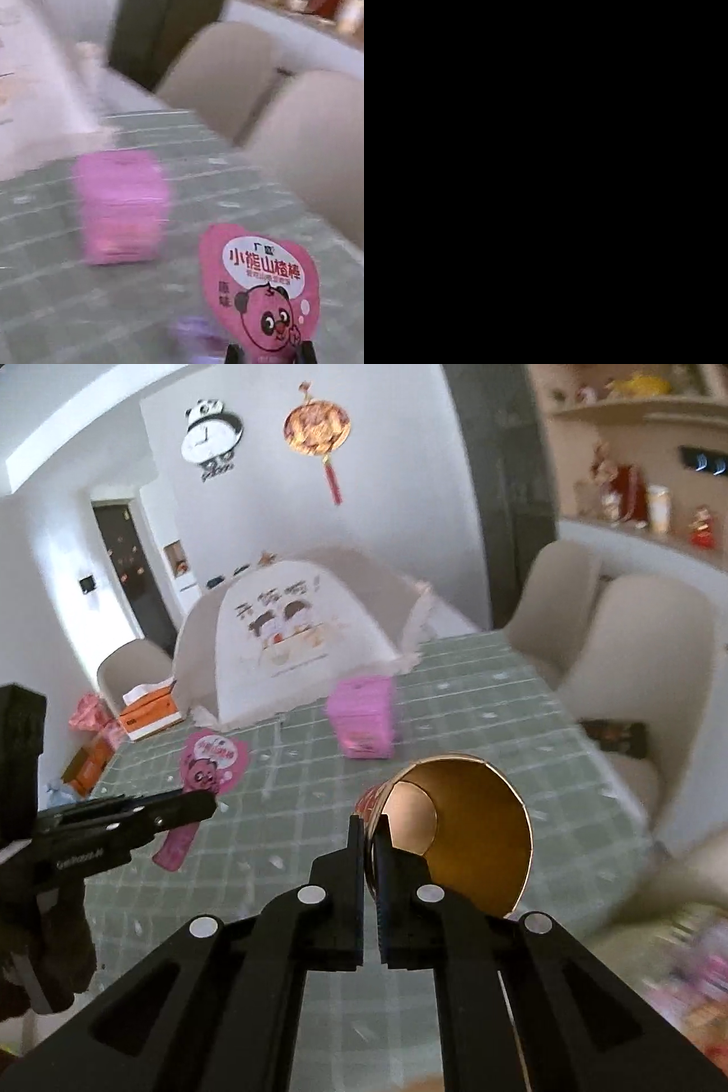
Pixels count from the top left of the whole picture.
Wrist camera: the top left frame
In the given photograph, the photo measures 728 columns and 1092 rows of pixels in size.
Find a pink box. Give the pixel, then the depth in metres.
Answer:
[122,208], 0.346 metres

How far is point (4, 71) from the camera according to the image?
1.581 feet

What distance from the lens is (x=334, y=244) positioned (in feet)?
1.636

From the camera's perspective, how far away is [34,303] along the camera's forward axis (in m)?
0.333

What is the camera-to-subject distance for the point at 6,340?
0.964ft

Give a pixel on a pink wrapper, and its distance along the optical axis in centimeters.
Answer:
[262,296], 11.8 centimeters

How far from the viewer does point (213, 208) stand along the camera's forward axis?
51.0 cm

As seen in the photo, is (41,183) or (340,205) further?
(340,205)

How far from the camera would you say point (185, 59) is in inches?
52.37

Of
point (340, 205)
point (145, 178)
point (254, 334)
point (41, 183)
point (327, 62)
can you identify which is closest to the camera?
point (254, 334)

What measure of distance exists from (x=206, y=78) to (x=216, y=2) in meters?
0.486

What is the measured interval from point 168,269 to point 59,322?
0.129 metres

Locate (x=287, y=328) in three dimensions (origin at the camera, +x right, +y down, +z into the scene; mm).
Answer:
(33, 45, 114)

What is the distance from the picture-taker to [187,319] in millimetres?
311

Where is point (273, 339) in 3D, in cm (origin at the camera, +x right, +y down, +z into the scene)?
(2.7, 4.7, 10.9)

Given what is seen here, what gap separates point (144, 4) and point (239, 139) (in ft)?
3.788

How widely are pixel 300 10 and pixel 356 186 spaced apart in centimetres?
80.9

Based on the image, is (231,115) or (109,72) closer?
(109,72)

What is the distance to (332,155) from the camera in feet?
3.236
